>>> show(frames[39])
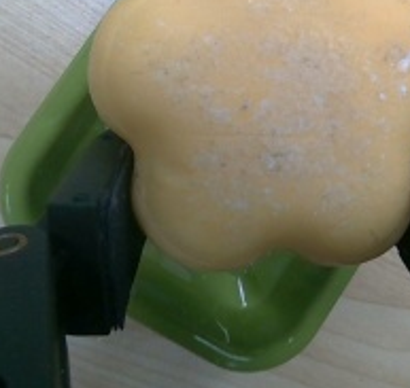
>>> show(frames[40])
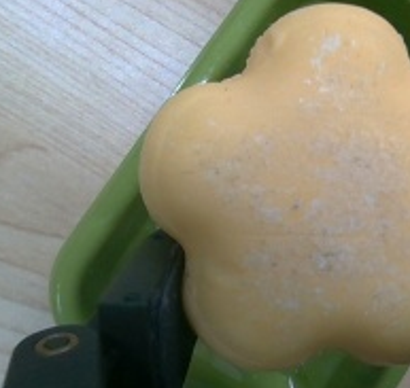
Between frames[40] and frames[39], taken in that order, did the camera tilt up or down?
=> down
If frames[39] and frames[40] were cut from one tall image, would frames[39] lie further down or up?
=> down
